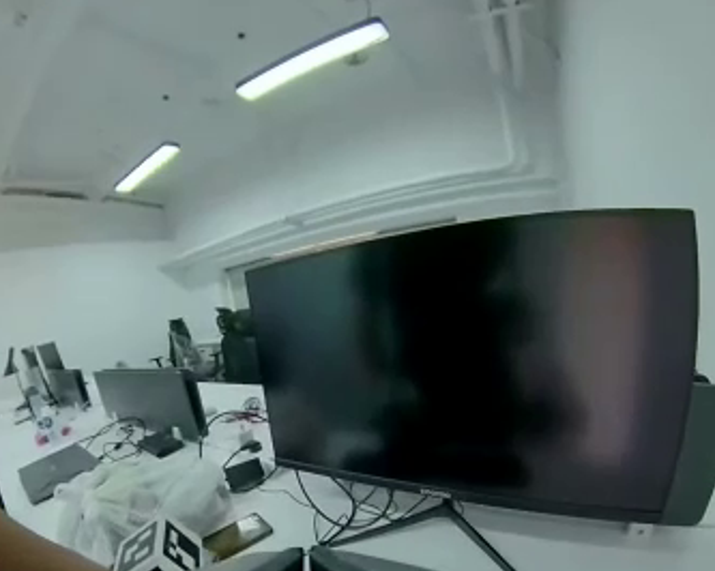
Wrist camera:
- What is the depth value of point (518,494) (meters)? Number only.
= 0.35
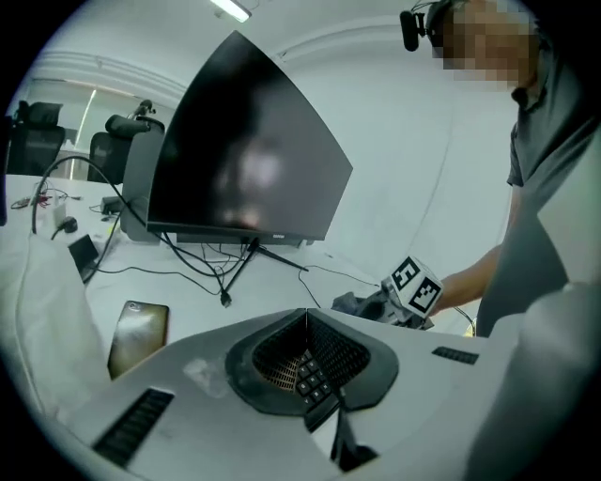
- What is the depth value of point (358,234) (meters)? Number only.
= 0.92
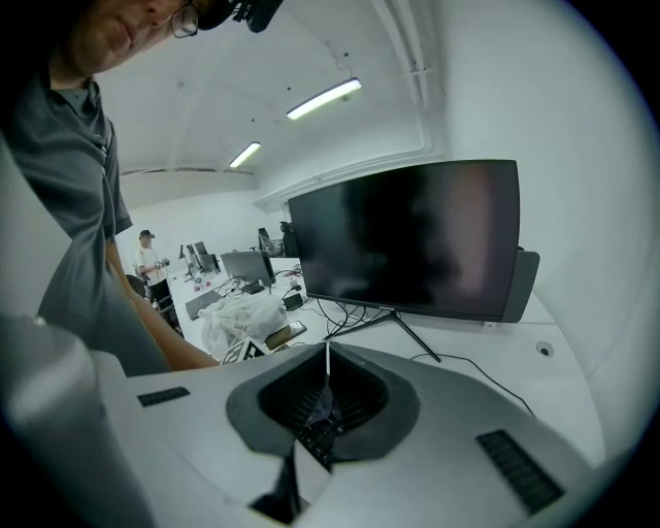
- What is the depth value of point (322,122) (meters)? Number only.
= 2.51
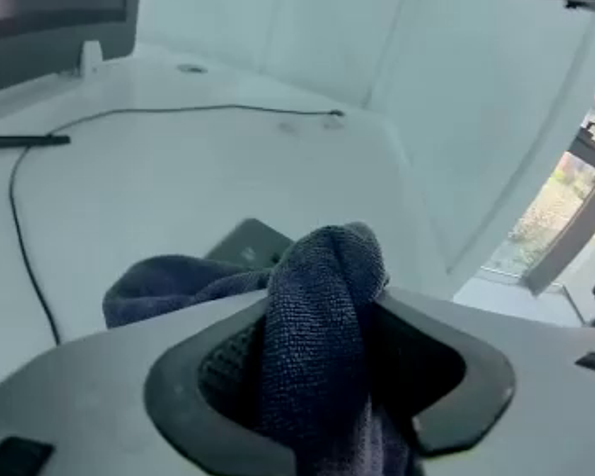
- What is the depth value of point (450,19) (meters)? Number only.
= 0.38
